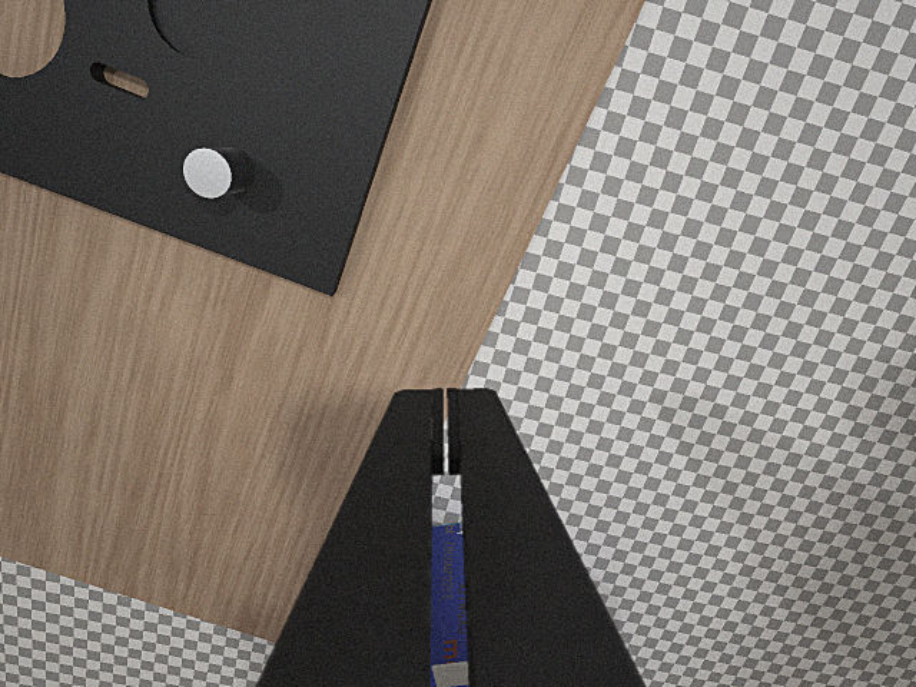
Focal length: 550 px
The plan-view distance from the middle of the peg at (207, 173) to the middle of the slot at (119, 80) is 5.2 centimeters.
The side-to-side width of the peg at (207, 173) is 1.8 centimeters.
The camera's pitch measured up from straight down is 20°.
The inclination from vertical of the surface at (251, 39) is 90°.
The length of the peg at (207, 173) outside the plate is 2.5 centimeters.
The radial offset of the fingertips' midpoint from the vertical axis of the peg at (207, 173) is 9.7 centimeters.
